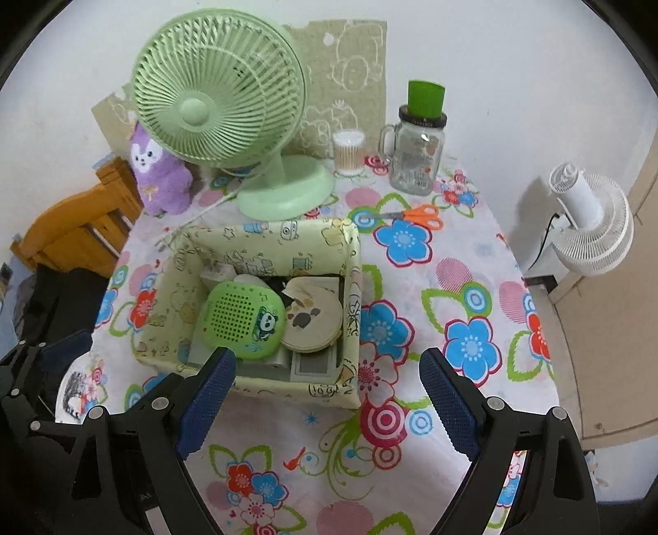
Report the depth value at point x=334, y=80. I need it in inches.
Approximately 13.2 inches

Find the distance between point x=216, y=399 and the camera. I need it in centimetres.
Approximately 8.6 centimetres

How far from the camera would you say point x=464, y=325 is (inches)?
Approximately 10.5 inches

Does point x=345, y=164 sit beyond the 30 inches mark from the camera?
Nope

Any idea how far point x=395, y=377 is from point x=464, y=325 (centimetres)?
Approximately 10.4 centimetres

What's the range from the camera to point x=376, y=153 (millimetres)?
Approximately 460 millimetres

